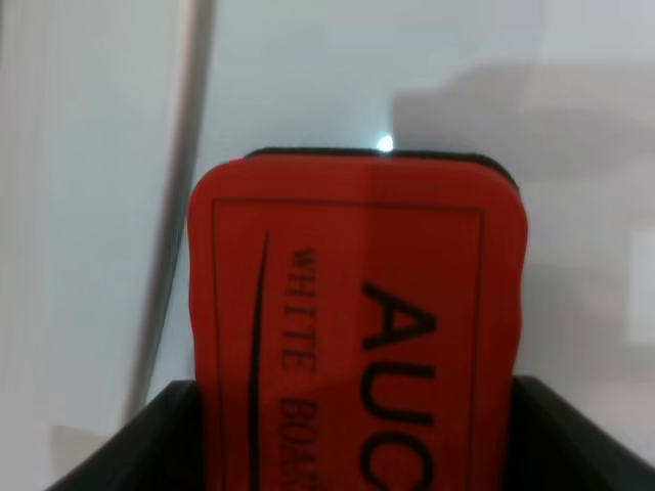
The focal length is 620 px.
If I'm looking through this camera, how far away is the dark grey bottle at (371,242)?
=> This image doesn't seem to have a dark grey bottle in it.
